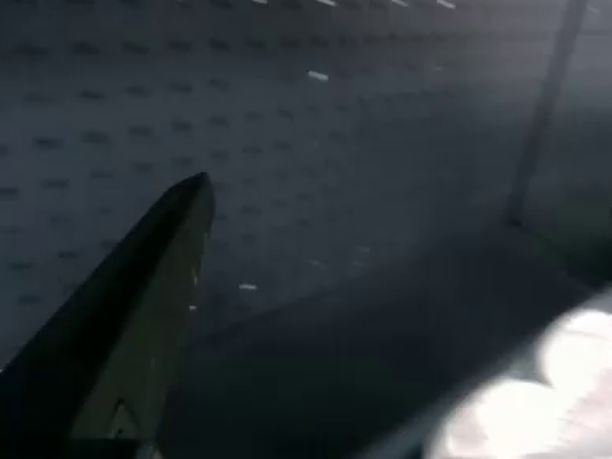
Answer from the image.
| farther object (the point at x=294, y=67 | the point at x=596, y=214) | The point at x=596, y=214. |
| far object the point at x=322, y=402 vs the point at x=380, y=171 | The point at x=380, y=171. |
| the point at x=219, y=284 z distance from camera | 414 mm. |
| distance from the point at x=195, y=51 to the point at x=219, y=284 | 172 mm. |
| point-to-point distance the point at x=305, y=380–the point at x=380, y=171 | 195 mm. |
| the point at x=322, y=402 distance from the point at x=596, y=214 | 511 mm. |
